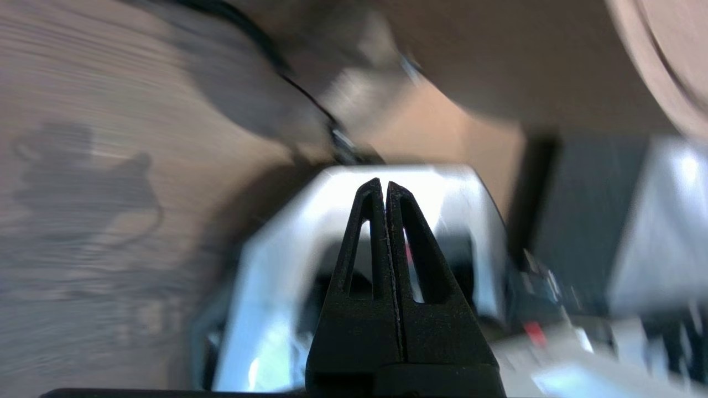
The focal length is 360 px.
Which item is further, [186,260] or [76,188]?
[186,260]

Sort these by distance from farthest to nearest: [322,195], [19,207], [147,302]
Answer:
[147,302] > [19,207] > [322,195]

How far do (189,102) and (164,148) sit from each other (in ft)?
0.306

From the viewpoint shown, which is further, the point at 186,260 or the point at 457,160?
the point at 457,160

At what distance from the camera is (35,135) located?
55.9cm

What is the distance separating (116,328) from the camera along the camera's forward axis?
68.9cm

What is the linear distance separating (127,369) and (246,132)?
0.533 m

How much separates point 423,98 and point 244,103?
377 mm

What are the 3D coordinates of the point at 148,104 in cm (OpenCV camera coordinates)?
(-34.8, -16.9, 60.7)

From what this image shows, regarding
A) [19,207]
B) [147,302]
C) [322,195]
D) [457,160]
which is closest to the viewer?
[322,195]

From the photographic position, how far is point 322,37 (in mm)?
674

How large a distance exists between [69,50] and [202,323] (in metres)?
0.449

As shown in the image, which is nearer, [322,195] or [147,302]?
[322,195]

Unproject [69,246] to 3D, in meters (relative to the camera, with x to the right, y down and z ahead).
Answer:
(-0.494, 0.075, 0.621)

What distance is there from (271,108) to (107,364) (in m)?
0.593

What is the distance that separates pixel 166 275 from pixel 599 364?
0.696 m

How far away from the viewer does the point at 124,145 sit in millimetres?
611

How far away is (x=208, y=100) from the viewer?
64.1 centimetres

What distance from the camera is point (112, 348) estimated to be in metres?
0.696

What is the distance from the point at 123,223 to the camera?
0.643 m

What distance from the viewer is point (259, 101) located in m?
0.663

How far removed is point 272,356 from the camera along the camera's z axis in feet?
1.591

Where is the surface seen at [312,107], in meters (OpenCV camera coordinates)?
(-0.080, -0.189, 0.707)
